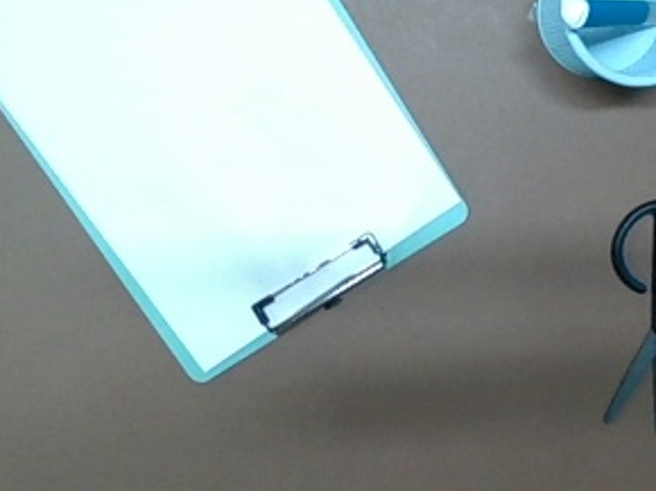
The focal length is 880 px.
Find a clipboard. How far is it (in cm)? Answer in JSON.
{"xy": [152, 26], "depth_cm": 55.4}
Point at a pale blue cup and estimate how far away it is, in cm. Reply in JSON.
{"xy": [634, 5], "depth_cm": 50.5}
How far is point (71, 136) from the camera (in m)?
0.567
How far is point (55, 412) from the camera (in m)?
0.605
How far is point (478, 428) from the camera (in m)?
0.615
